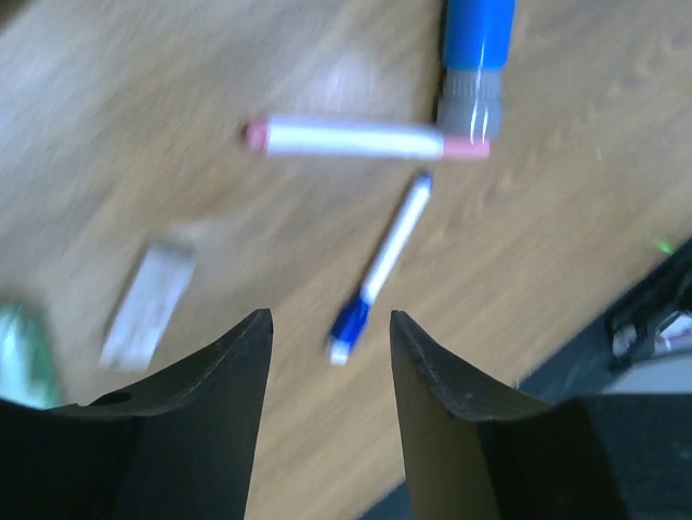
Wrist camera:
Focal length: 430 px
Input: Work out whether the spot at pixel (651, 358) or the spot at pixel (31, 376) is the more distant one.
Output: the spot at pixel (651, 358)
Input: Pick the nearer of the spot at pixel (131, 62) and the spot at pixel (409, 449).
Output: the spot at pixel (409, 449)
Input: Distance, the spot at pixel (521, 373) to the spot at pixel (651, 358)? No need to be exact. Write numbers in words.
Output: eighteen centimetres
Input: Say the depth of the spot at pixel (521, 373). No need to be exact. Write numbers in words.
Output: thirty-six centimetres
